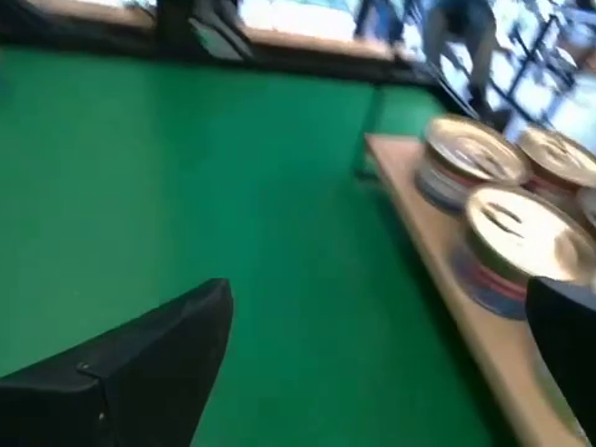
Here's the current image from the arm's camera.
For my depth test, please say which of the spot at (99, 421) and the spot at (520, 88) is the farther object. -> the spot at (520, 88)
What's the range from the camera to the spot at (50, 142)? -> 14.0 inches
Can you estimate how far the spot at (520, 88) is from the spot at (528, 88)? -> 6.4 inches
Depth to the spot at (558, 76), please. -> 118.4 inches
